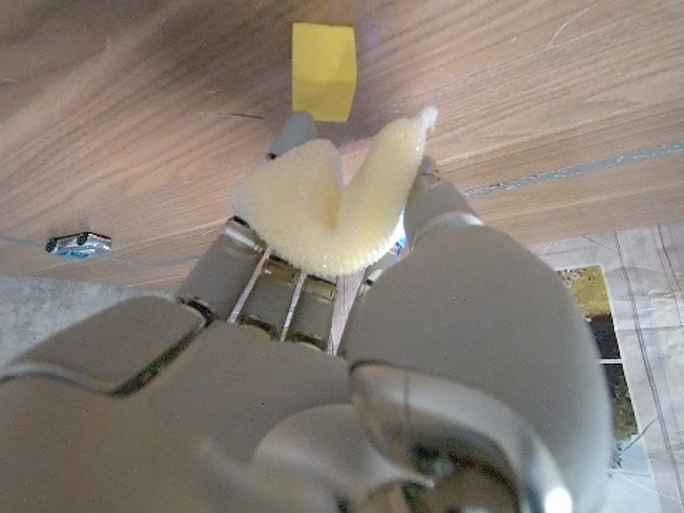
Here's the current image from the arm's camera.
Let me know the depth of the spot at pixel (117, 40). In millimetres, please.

approx. 139 millimetres

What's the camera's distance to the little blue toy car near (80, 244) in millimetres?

approx. 356 millimetres

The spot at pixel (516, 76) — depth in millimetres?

approx. 170 millimetres

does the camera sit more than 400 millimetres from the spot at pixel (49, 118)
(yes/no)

no

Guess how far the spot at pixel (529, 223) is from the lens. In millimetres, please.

approx. 409 millimetres

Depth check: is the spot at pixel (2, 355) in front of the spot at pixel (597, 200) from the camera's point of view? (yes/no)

no

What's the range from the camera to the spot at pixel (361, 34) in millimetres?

approx. 143 millimetres

